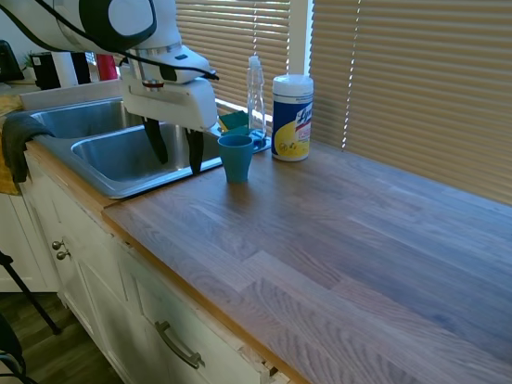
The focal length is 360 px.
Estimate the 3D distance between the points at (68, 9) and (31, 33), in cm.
9.9
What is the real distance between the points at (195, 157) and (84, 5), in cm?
27.4
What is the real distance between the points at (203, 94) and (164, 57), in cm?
7.4
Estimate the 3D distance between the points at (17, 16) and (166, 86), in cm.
19.9
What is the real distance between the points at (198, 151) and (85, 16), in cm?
26.2
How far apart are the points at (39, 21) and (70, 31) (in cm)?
5.2
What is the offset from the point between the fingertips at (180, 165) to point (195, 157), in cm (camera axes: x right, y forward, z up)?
3.8, -5.1, 0.8
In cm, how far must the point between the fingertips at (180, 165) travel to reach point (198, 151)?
6.9
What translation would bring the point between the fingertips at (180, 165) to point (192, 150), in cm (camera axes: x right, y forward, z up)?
3.5, -6.0, 1.8
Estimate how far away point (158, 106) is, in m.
0.604
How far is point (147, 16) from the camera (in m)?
0.466
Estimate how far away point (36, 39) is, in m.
0.490
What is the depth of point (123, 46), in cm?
46.2
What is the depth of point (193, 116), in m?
0.568
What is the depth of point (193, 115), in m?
0.566
